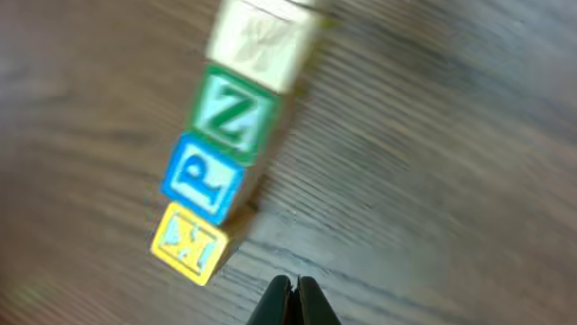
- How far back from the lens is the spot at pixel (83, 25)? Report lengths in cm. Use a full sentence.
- The image puts the spot at pixel (83, 25) at a depth of 18.6 cm.
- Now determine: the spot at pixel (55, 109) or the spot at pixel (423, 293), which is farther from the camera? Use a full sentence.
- Of the spot at pixel (55, 109) and the spot at pixel (423, 293), the one with the larger depth is the spot at pixel (55, 109).
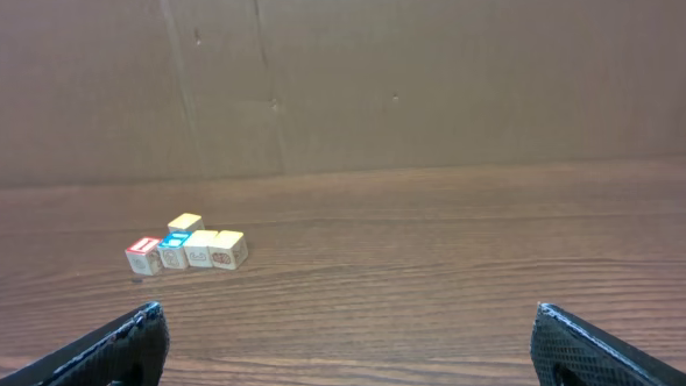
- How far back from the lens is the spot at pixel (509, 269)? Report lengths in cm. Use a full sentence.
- The image puts the spot at pixel (509, 269) at a depth of 37.9 cm.
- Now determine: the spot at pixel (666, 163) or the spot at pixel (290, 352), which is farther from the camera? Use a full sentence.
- Of the spot at pixel (666, 163) and the spot at pixel (290, 352), the one with the larger depth is the spot at pixel (666, 163).
